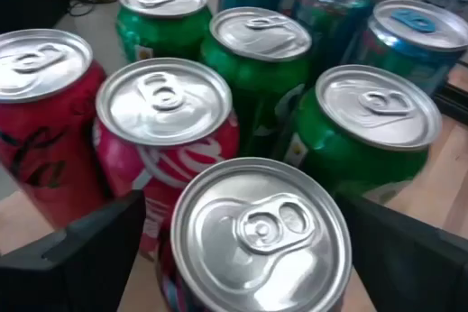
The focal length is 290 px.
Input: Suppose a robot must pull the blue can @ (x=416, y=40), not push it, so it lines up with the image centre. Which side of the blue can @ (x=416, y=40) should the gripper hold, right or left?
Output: left
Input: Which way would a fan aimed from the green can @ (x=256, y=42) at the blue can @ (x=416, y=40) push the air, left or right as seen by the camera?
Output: right
